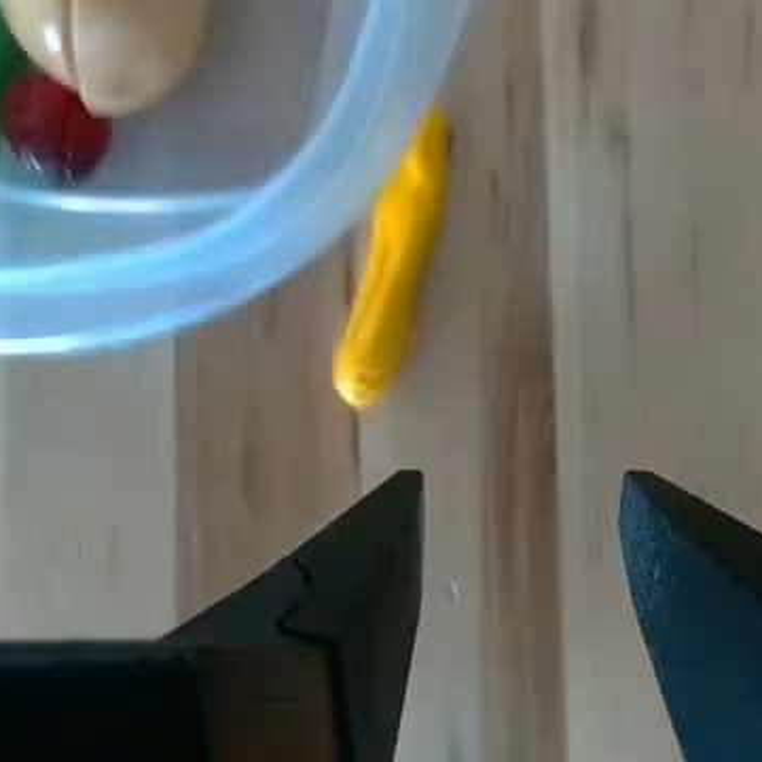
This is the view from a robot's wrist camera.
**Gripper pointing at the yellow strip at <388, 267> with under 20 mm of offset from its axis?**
nope

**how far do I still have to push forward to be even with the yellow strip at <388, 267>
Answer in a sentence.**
The along-axis distance from the fingertips to the yellow strip at <388, 267> works out to 56 mm.

